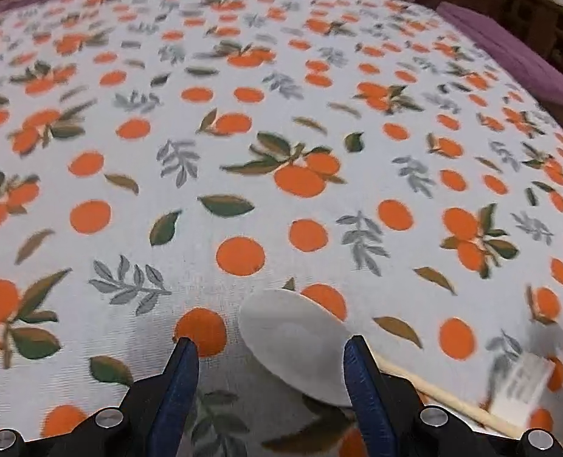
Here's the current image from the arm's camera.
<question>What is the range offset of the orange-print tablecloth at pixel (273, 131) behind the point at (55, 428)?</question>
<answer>The orange-print tablecloth at pixel (273, 131) is farther by 11.8 cm.</answer>
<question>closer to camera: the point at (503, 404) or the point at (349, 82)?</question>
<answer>The point at (503, 404) is closest.</answer>
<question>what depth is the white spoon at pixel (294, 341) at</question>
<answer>Estimated at 13.9 cm.</answer>
